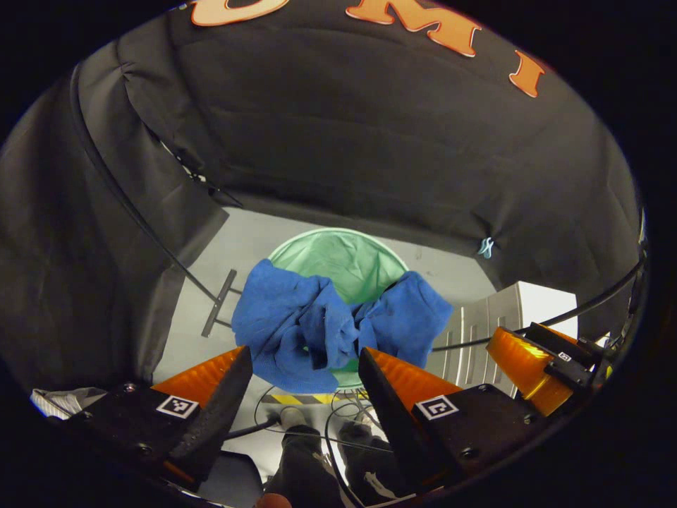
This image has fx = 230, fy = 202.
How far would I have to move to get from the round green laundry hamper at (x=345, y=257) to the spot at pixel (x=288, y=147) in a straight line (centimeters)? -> 44.4 cm.
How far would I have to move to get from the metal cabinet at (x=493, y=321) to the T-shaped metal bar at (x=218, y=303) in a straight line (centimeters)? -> 90.7 cm.
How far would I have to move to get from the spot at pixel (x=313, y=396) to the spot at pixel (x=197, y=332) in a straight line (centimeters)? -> 50.8 cm.
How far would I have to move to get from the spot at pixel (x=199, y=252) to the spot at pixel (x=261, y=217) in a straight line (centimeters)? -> 34.2 cm.
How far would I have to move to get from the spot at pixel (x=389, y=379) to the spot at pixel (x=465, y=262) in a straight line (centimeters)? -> 115.7 cm.
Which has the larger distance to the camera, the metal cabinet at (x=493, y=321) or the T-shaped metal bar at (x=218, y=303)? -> The T-shaped metal bar.
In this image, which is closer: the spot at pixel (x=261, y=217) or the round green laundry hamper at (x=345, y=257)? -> The round green laundry hamper at (x=345, y=257).
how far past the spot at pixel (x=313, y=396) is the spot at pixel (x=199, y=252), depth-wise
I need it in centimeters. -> 23.6 cm.
